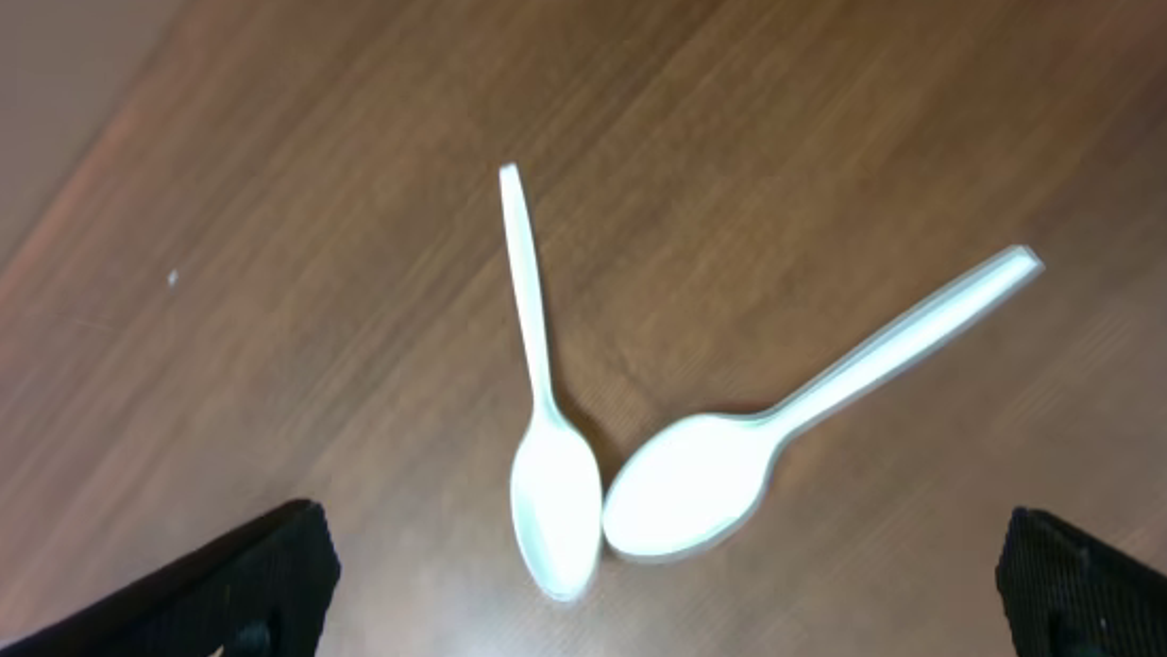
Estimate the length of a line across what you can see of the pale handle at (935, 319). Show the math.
Actual span ≈ 10.3 cm
Edges: (772, 428), (1034, 254)
Span in pixels = √((1034 − 772)² + (428 − 254)²) = 315 px
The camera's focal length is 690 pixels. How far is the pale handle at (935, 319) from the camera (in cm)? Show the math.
Distance from the camera = focal length × actual span / span in pixels = 690 × 10.3 / 315 = 22.6 cm
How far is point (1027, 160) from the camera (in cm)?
22.7
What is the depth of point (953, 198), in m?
0.232
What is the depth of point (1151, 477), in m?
0.205
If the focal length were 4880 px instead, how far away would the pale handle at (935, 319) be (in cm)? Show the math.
Distance from the camera = focal length × actual span / span in pixels = 4880 × 10.3 / 315 = 159.6 cm
